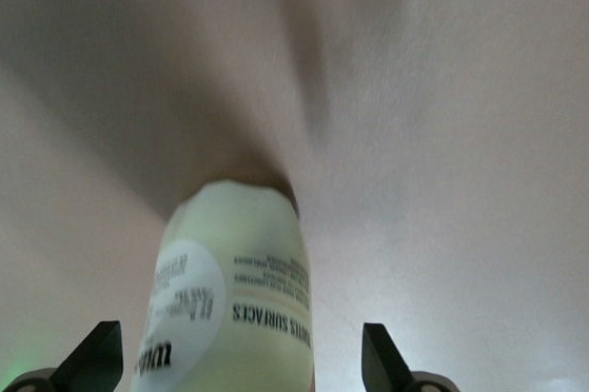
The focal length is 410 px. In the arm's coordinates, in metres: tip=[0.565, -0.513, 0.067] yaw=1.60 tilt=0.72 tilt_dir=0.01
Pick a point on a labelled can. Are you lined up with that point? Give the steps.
Labelled can: pixel (228, 314)
Going straight down, the gripper lands at: (249, 206)
Gap right in the image: about -0.003 m
Gap up in the image: about 0.028 m, after correcting for the viewing angle (in raw pixels, the point is below the landing spot)
Image right, in the arm's axes = (cos(yaw), sin(yaw)) = (cos(1.60), sin(1.60)) = (-0.029, 1.000)
Image up, in the arm's axes = (-sin(yaw), cos(yaw)) = (-1.000, -0.029)
Move = gap right * image right + gap up * image up = -0.003 * (-0.029, 1.000) + 0.028 * (-1.000, -0.029) = (-0.028, -0.004) m
Goal = tip + move = (0.565, -0.513) + (-0.028, -0.004) = (0.537, -0.517) m
Length of the move = sqrt((-0.028)^2 + (-0.004)^2) = 0.028 m
Lined up (within 0.02 m)? 0.028 >= 0.02, so no
